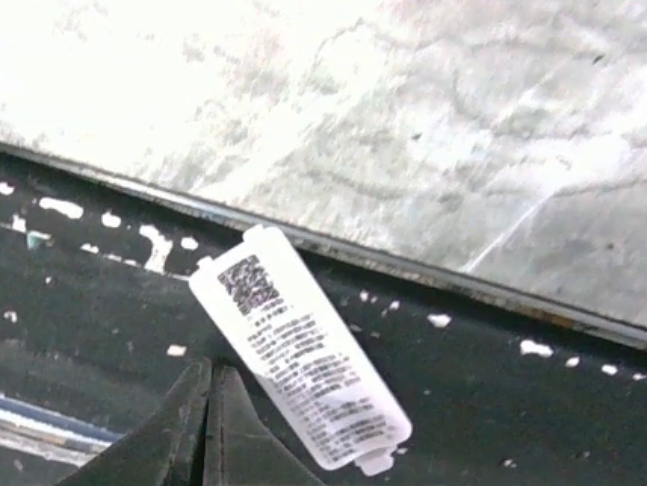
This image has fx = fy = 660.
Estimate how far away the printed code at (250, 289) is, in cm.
14.5
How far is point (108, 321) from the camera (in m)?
0.153
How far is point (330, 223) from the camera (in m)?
0.132
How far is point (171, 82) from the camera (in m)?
0.124
